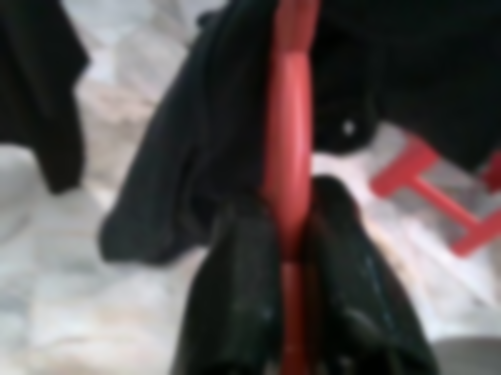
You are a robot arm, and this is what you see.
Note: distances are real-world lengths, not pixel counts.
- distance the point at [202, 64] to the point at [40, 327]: 74.0 cm
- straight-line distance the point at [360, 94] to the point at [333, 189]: 6.1 cm
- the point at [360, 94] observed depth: 13.0 cm
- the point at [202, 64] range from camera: 11.5 cm
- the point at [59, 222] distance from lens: 78.8 cm
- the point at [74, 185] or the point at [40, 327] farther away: the point at [74, 185]
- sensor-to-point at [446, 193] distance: 106.3 cm
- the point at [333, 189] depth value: 8.5 cm
